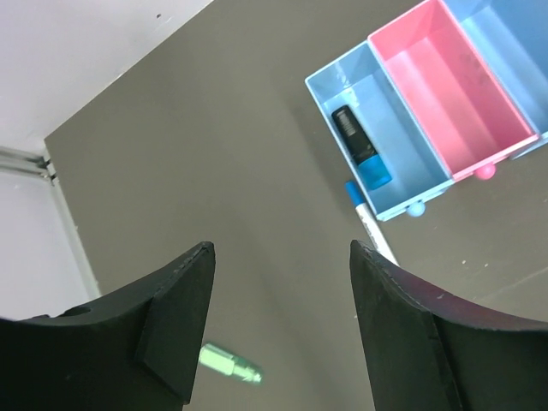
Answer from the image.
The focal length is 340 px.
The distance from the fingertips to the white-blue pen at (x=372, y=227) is 253 mm.
